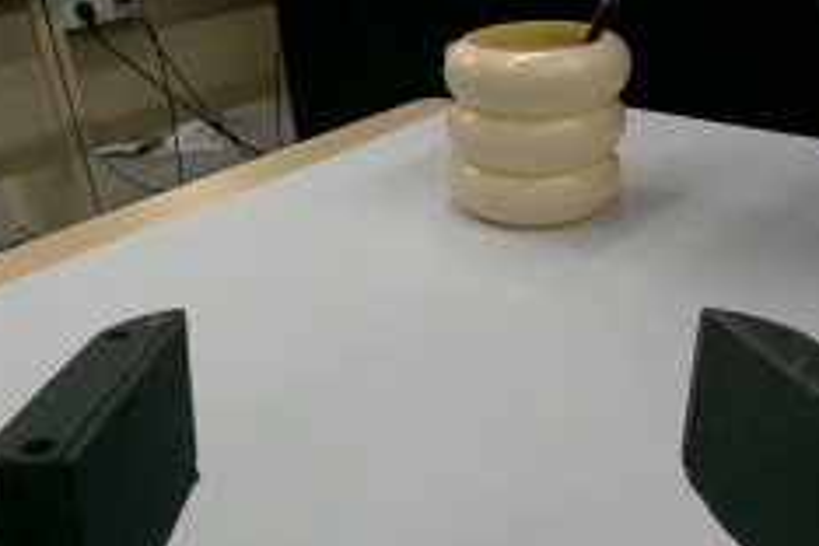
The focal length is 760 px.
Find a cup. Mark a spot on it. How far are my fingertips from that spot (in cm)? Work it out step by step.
Where the fingertips would meet: at (446, 354), depth: about 11.4 cm
Cup: at (533, 82), depth: about 39.2 cm
Ahead = object depth - fingertip depth = 39.2 - 11.4 = 27.8 cm
Right of the fingertips: about 6.9 cm
Down from the fingertips: about -12.2 cm
Total distance = sqrt(ahead^2 + right^2 + down^2) = sqrt(27.8^2 + 6.9^2 + (-12.2)^2) = 31.1 cm
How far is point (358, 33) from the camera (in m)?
1.38
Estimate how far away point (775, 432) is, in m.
0.09
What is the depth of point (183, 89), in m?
1.79
